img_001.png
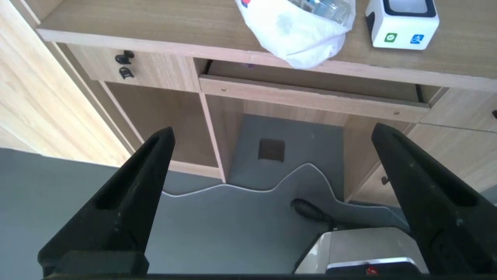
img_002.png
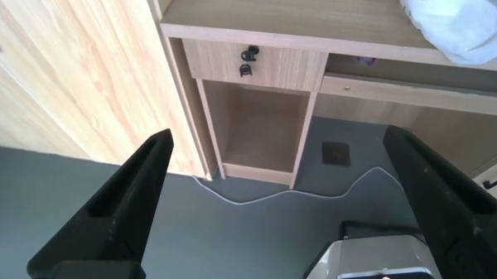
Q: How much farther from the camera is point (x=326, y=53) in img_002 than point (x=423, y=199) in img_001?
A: 42.2 cm
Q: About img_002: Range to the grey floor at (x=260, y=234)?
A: 96.4 cm
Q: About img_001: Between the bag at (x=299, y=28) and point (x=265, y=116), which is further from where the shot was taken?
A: point (x=265, y=116)
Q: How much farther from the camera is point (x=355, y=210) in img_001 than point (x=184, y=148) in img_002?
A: 14.0 cm
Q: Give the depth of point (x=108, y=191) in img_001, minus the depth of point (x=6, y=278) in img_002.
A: -79.5 cm
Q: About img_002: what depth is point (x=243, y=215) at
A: 100.5 cm
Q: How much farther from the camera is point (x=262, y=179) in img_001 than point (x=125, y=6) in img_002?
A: 58.5 cm
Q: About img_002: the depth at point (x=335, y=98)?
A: 114.2 cm
